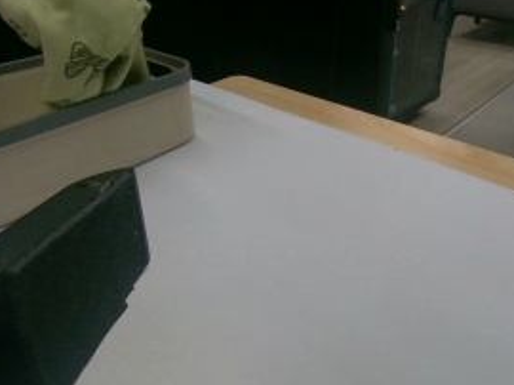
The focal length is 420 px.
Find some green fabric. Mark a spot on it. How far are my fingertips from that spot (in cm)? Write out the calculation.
Where the fingertips would meet: pixel (353, 212), depth ~ 11.2 cm
Green fabric: pixel (77, 18), depth ~ 33.7 cm
Ahead = object depth - fingertip depth = 33.7 - 11.2 = 22.5 cm
Right of the fingertips ~ -20.9 cm
Down from the fingertips ~ -14.6 cm
Total distance = sqrt(ahead**2 + right**2 + down**2) = sqrt(22.5**2 + (-20.9)**2 + (-14.6)**2) = 34.0 cm
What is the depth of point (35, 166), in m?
0.370
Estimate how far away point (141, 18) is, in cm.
36.8
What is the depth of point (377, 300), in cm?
30.3
